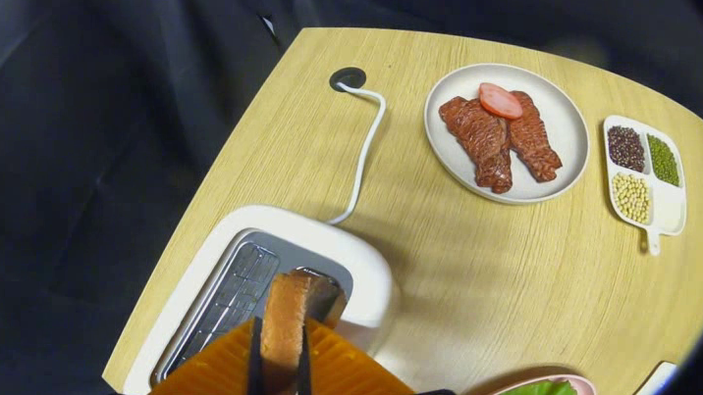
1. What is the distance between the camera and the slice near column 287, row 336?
The estimated depth of the slice near column 287, row 336 from the camera is 109 mm.
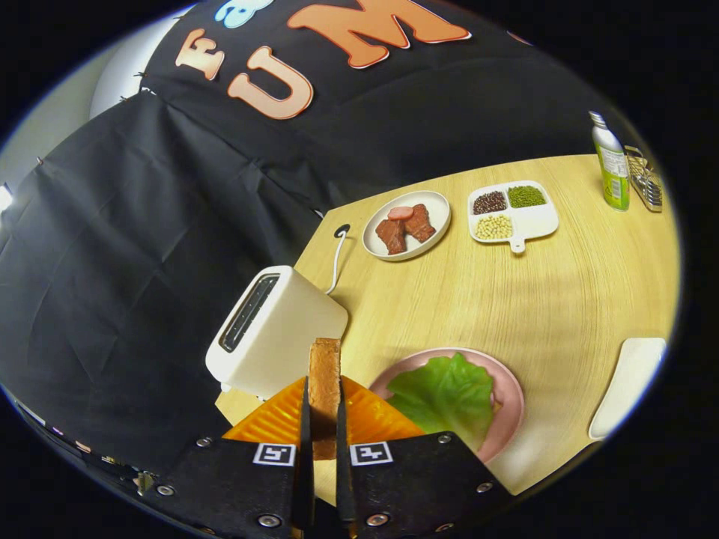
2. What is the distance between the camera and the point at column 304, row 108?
The estimated depth of the point at column 304, row 108 from the camera is 641 mm.
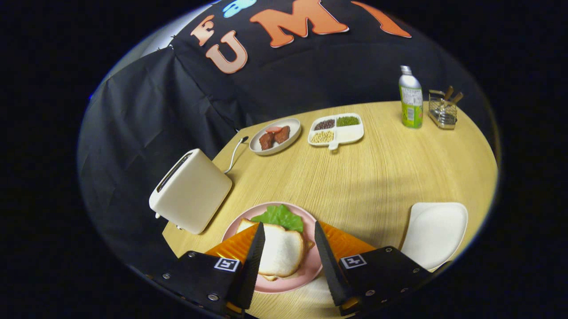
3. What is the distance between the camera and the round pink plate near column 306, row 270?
The estimated depth of the round pink plate near column 306, row 270 from the camera is 154 mm.
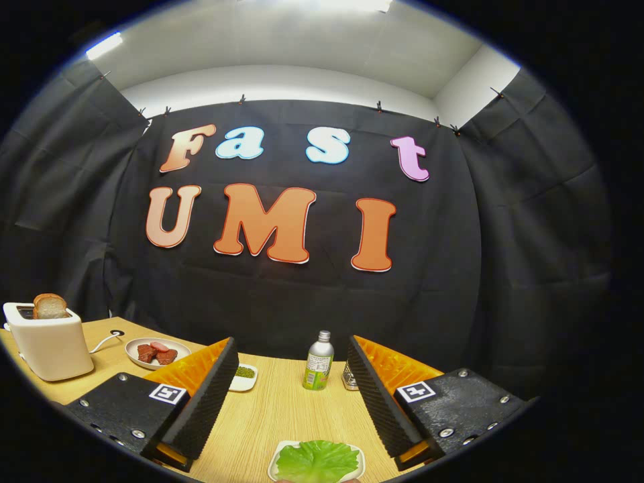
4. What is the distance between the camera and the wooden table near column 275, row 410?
The estimated depth of the wooden table near column 275, row 410 from the camera is 317 mm.
